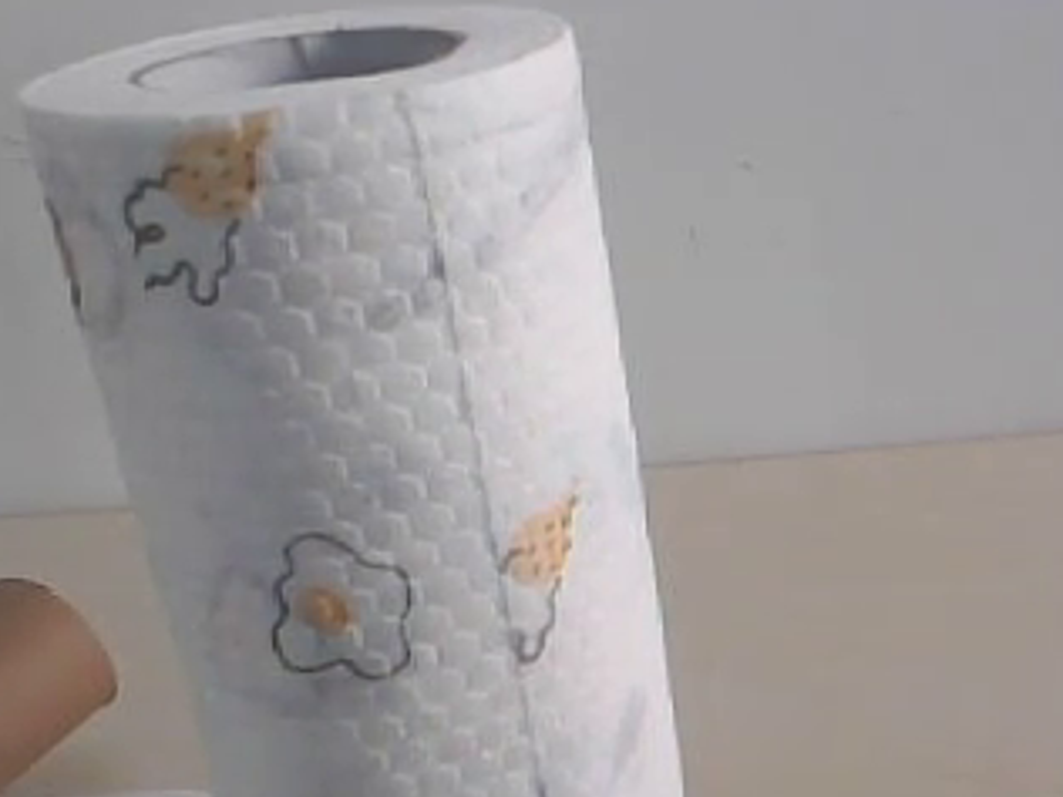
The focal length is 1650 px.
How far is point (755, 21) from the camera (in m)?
0.623
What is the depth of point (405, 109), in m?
0.221
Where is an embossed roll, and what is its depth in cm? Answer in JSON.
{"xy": [331, 233], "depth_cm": 22.2}
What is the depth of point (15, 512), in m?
0.720
